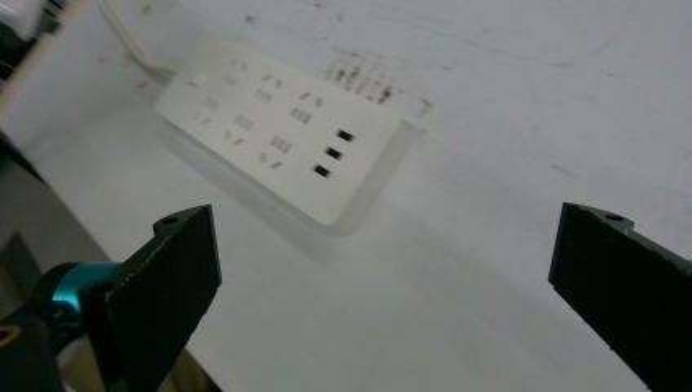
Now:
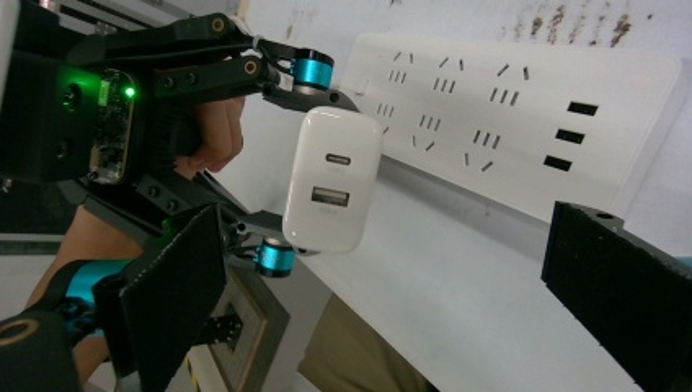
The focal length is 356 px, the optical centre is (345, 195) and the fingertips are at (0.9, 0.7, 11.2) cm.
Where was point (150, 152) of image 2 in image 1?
out of view
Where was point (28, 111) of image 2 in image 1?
out of view
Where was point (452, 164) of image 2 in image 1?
[253, 160]
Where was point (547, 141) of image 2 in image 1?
[320, 154]
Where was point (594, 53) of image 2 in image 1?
[360, 101]
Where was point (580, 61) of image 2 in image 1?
[352, 104]
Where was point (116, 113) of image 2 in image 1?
out of view
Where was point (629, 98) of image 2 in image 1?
[371, 136]
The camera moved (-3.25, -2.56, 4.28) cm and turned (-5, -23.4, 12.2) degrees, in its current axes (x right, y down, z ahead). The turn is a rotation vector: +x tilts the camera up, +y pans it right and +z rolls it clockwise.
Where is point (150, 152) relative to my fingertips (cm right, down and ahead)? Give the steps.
In image 1: out of view, so can't triangulate
Estimated depth ~ 15.5 cm
Right of the camera = (x - centre x) * depth / focal length = (150 - 345) * 15.5 / 356 = -8.5 cm
Down from the camera = (y - centre y) * depth / focal length = (152 - 195) * 15.5 / 356 = -1.9 cm
Offset = (right, down, depth) - fingertips = (-8.5, -1.9, 15.5) - (0.9, 0.7, 11.2) = (-9.4, -2.6, 4.3) cm
Between the fingers? no
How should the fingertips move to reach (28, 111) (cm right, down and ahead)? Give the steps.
In image 1: out of view, so can't triangulate
Estimated depth ~ 11.8 cm
Right of the camera = (x - centre x) * depth / focal length = (28 - 345) * 11.8 / 356 = -10.5 cm
Down from the camera = (y - centre y) * depth / focal length = (111 - 195) * 11.8 / 356 = -2.8 cm
Offset = (right, down, depth) - fingertips = (-10.5, -2.8, 11.8) - (0.9, 0.7, 11.2) = (-11.4, -3.5, 0.6) cm
Between the fingers? no
